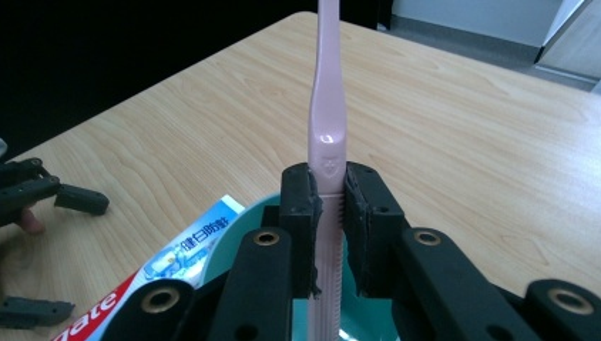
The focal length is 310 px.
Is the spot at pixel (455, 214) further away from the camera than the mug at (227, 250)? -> Yes
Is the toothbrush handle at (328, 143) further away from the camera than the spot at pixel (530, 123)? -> No
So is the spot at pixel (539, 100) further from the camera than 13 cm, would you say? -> Yes
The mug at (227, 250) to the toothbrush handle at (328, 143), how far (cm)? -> Around 8.4 cm.
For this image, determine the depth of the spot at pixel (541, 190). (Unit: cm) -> The spot at pixel (541, 190) sits about 24.8 cm away.
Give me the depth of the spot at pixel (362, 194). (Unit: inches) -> Estimated at 3.2 in.
